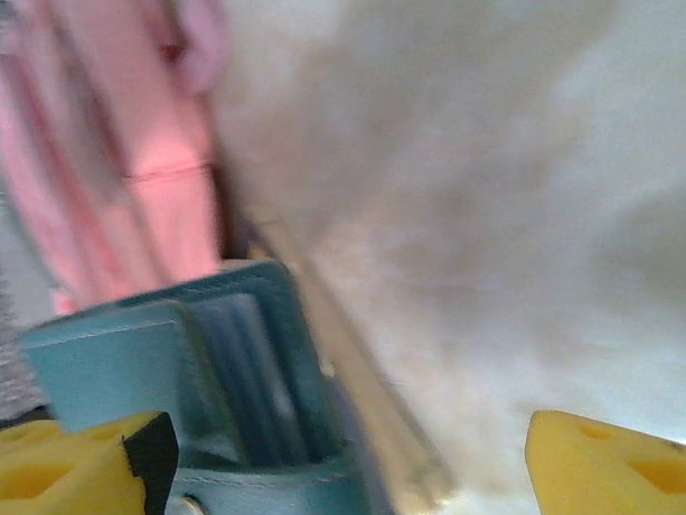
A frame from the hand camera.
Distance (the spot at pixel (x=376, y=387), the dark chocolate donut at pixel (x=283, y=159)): Not in the image.
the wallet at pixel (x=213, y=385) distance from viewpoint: 9 cm.
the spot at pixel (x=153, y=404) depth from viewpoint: 10 cm.
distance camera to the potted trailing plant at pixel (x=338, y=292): Not in frame.
